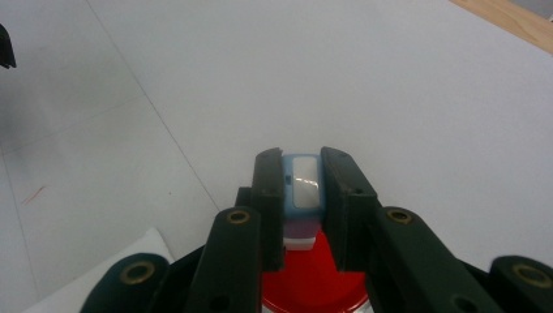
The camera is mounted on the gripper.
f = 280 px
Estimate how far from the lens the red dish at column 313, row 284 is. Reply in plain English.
About 127 millimeters from the camera.

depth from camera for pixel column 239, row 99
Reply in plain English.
Roughly 203 millimeters from the viewpoint.

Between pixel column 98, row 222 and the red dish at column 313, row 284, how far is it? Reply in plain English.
I'd say 118 millimeters.

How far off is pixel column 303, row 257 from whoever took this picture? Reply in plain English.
134 millimeters from the camera.

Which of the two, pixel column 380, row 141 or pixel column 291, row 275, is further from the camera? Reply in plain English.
Pixel column 380, row 141, by depth.

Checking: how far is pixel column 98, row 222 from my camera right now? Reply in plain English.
Its depth is about 153 millimeters.

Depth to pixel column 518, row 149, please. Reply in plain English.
The depth is 185 millimeters.

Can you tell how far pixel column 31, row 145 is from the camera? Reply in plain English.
It's 178 millimeters away.

